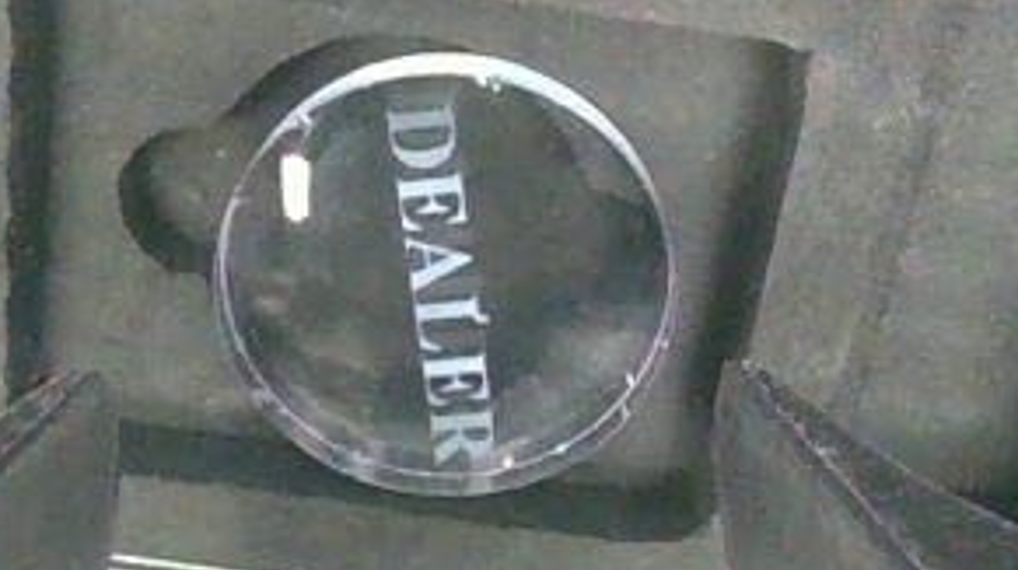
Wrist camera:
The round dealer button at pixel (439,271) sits 178 millimeters from the camera.
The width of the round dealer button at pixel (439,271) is 59 millimeters.
